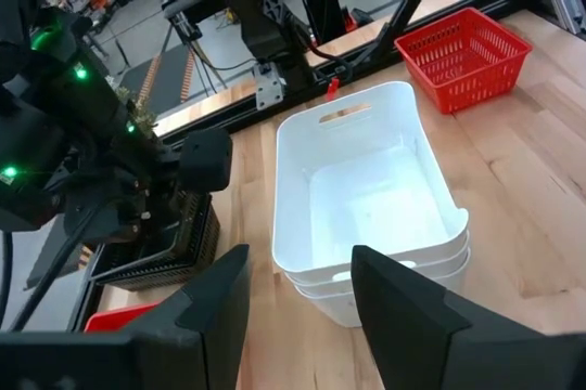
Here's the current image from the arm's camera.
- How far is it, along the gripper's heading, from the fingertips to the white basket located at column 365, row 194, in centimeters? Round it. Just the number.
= 29
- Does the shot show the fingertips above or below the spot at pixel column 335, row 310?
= above
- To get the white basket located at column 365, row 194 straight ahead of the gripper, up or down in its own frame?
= down
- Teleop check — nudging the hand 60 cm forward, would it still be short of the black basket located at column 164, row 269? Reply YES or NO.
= NO
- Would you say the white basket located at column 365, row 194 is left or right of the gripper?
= right
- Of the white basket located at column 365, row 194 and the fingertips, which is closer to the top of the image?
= the white basket located at column 365, row 194
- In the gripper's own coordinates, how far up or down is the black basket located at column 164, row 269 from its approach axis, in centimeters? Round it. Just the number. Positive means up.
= -17
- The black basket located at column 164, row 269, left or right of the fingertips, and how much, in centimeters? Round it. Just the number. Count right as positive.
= -14
